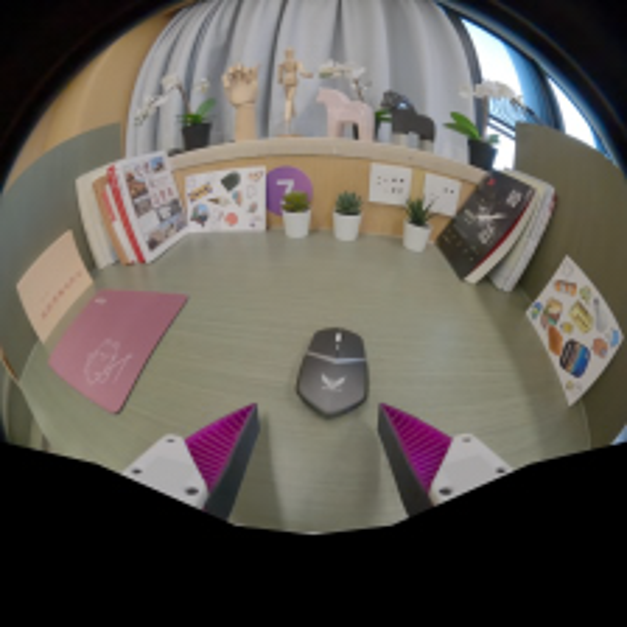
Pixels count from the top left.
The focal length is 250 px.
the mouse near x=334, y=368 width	60 mm
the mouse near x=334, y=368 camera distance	212 mm
